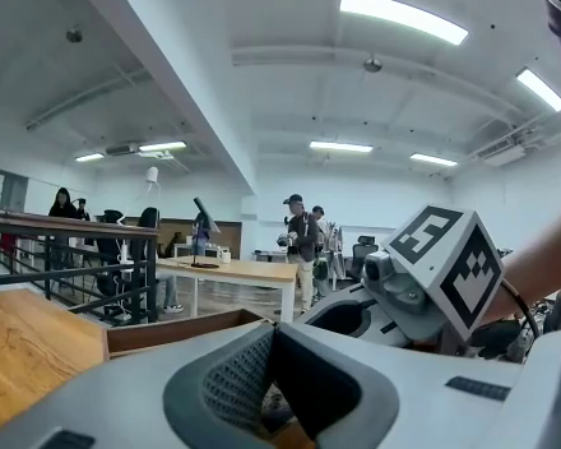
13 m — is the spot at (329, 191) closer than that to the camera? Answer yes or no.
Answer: yes
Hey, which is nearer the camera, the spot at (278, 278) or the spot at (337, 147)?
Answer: the spot at (278, 278)
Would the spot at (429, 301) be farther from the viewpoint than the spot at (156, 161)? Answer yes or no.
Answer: no
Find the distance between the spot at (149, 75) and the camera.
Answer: about 2.3 m
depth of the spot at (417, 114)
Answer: about 3.3 m
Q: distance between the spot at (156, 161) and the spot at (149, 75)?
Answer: about 3.4 m
